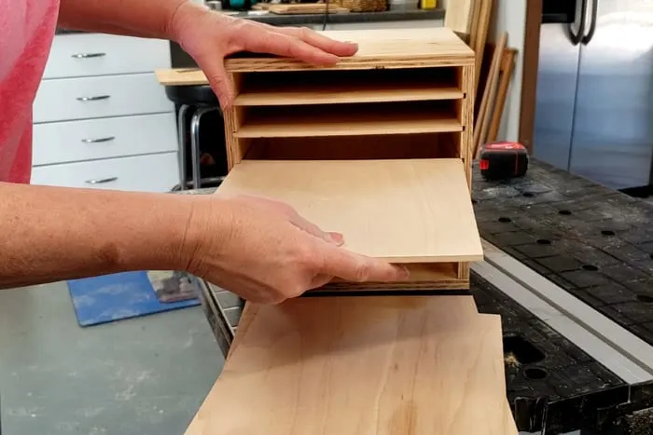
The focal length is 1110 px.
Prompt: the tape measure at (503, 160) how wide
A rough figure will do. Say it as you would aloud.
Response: Eight centimetres

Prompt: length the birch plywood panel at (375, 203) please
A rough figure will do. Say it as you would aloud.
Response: Twenty-nine centimetres

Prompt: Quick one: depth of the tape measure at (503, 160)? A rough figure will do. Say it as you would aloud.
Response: One hundred seventy-two centimetres

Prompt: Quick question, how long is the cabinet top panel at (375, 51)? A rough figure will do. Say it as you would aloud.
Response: Twenty-nine centimetres

